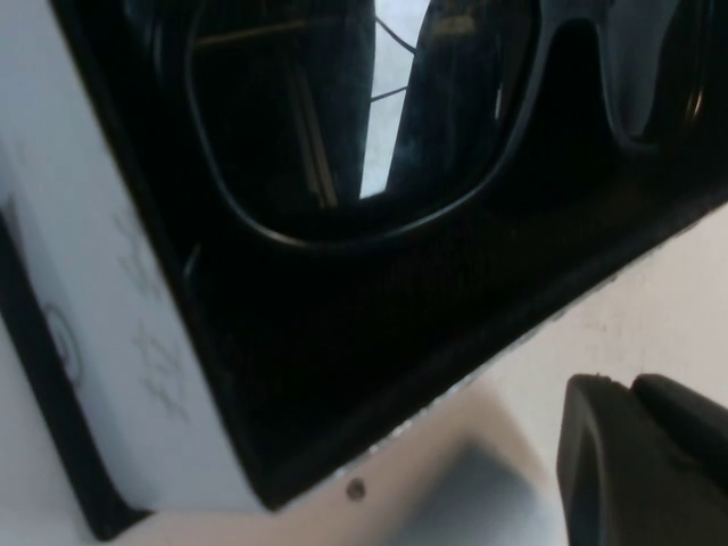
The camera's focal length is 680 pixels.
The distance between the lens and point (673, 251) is 16.4 cm.
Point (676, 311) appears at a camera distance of 15.8 cm.
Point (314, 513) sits 9.8 cm from the camera.
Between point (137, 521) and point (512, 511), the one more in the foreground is point (137, 521).
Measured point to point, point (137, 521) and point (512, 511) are 6.3 cm apart.
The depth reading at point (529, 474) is 12.2 cm.
